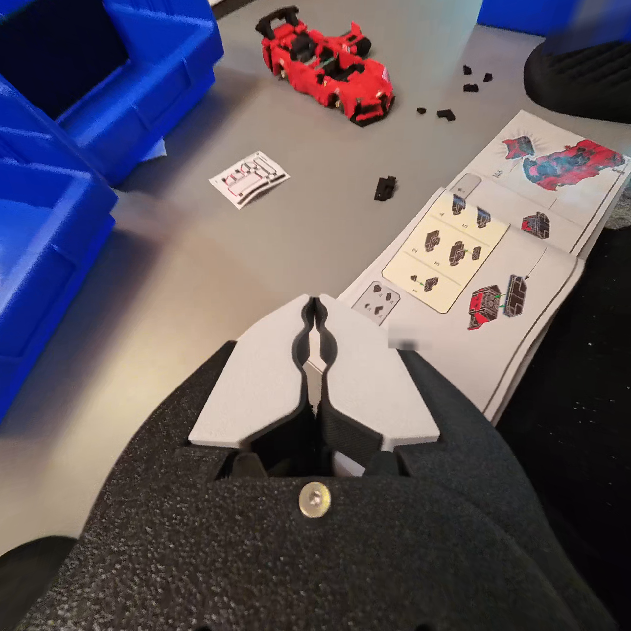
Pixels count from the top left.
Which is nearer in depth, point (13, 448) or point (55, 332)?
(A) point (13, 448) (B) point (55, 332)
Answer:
A
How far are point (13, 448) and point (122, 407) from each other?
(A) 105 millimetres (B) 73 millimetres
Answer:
B
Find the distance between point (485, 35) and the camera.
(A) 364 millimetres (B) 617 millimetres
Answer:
A
